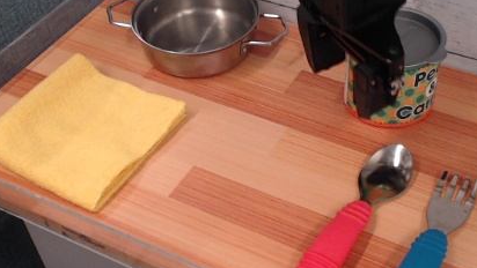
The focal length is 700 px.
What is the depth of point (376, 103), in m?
0.45
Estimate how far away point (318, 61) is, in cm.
48.1
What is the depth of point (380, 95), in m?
0.44
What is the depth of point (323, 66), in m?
0.49
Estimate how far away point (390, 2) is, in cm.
41.8
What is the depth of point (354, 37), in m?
0.41
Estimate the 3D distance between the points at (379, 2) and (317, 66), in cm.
8.4
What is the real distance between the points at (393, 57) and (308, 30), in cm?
8.0
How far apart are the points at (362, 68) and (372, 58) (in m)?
0.008
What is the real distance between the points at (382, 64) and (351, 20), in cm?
3.1
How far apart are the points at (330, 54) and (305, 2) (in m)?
0.04
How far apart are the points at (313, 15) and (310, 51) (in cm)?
2.8
